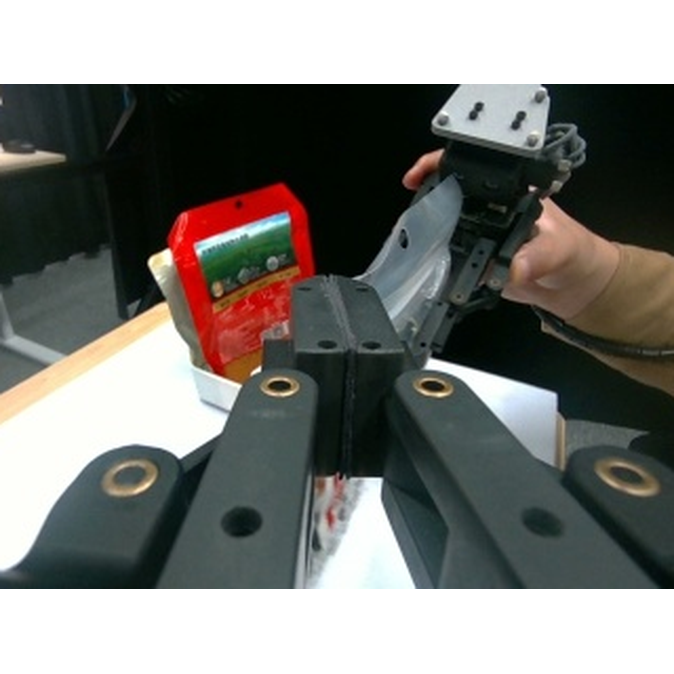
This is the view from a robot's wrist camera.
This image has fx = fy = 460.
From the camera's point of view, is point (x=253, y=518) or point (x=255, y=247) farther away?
Point (x=255, y=247)
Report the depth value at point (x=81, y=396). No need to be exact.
48 centimetres
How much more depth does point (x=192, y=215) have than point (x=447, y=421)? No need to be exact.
32 centimetres
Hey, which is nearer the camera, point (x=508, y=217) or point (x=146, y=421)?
Point (x=508, y=217)
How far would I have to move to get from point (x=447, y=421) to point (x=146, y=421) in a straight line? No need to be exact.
45 centimetres
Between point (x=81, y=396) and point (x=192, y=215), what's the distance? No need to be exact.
25 centimetres
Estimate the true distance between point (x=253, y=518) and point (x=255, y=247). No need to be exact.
42 centimetres
